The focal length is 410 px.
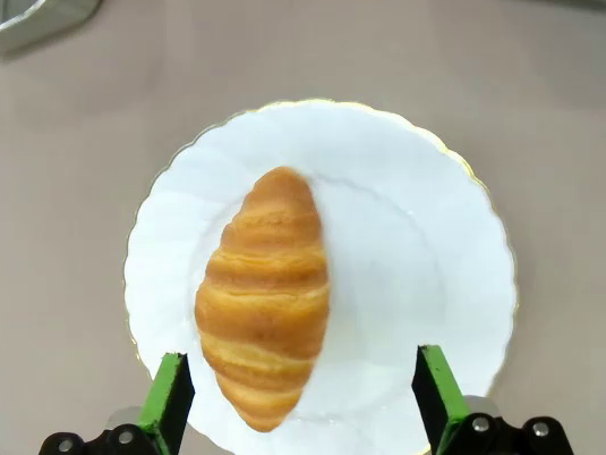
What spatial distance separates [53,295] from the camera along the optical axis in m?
0.254

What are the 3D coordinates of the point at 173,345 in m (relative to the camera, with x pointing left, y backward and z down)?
(0.078, -0.232, 0.071)

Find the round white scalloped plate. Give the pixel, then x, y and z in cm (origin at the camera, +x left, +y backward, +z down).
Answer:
(418, 262), at (-6.0, -20.7, 1.8)

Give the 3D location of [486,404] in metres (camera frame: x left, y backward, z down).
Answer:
(-0.055, -0.105, 0.051)

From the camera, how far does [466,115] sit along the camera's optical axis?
0.199 metres

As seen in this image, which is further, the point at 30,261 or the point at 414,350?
the point at 30,261

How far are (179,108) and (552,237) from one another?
223mm

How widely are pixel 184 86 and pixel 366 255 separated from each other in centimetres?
13.8

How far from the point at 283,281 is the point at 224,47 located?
133 millimetres

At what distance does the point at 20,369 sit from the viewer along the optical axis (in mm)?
275

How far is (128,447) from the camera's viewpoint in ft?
0.281

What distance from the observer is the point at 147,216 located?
21.9 centimetres

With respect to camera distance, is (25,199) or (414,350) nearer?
(414,350)

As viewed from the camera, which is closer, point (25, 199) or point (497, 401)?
point (497, 401)

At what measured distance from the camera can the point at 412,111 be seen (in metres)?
0.203

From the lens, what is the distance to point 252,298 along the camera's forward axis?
0.186 metres

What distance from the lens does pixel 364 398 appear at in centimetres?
22.5

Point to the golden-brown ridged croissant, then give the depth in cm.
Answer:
(264, 296), 18.5 cm

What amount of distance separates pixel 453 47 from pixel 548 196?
0.313 feet
